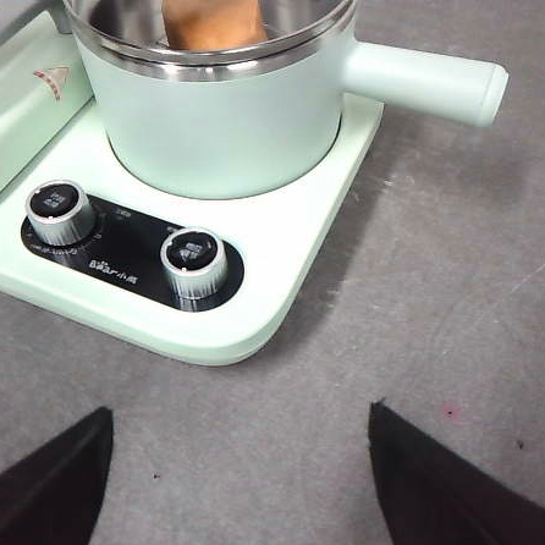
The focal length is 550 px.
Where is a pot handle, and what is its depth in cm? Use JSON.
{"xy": [455, 88], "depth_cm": 27.7}
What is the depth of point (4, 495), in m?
0.084
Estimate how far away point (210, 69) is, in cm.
25.6
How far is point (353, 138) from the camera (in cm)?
35.0
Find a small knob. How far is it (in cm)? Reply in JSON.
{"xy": [61, 214], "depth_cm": 29.8}
